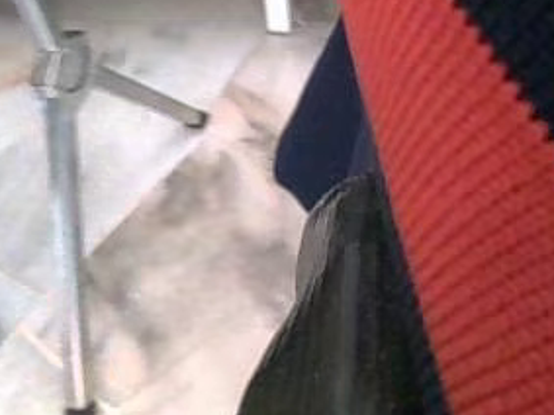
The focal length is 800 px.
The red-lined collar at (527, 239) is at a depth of 55 mm.
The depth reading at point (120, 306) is 911 mm.
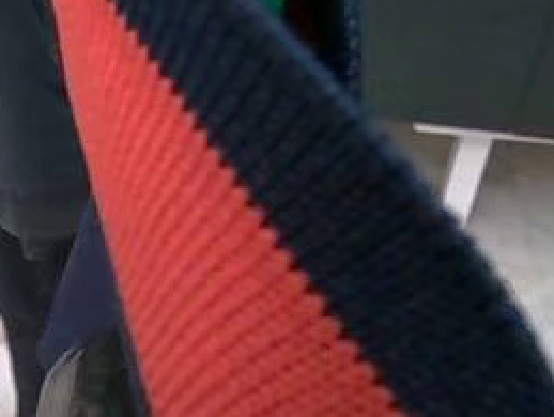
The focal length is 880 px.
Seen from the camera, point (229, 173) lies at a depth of 59 mm.
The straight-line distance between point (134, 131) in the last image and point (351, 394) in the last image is 24 mm.
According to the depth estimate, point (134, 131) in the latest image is 62 mm from the camera.
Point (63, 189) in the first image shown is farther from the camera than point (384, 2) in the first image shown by 692 mm.
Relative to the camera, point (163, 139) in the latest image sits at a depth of 60 mm.
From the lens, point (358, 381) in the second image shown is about 59 mm away.
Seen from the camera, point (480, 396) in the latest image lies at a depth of 58 mm.
